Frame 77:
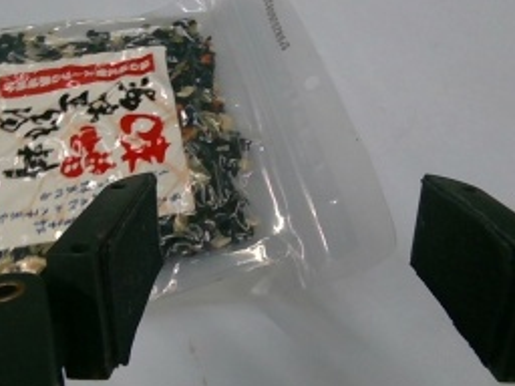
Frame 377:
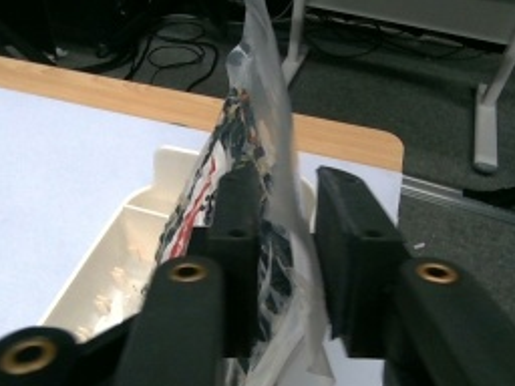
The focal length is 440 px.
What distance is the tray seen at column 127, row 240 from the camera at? 12.9 inches
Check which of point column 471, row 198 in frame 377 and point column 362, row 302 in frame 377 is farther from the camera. point column 471, row 198 in frame 377
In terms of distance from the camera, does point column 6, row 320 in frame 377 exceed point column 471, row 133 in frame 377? no
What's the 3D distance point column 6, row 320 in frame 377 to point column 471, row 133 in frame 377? 60.7 inches
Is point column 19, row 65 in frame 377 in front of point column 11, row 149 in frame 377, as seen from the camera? no
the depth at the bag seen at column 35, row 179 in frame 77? 7.3 inches
